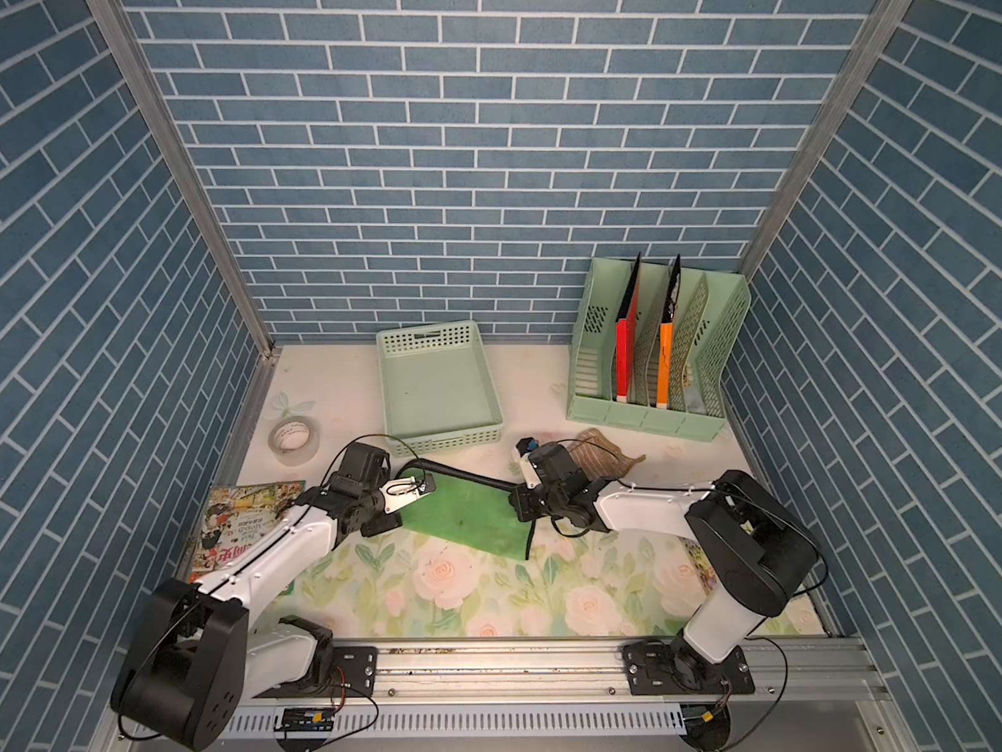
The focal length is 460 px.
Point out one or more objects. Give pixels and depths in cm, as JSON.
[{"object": "red folder", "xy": [624, 330], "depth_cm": 88.0}, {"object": "green plastic basket", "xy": [438, 393], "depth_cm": 112.7}, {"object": "green file organizer", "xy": [661, 339], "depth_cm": 86.4}, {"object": "roll of clear tape", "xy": [295, 441], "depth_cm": 103.0}, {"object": "orange folder", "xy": [667, 324], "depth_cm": 84.9}, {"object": "aluminium front rail", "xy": [570, 696], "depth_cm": 73.5}]
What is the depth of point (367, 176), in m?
0.921
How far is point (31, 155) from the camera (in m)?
0.591
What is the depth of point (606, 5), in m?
0.714
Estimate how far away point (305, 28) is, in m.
0.739
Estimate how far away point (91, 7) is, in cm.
69.3
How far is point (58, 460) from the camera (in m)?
0.630
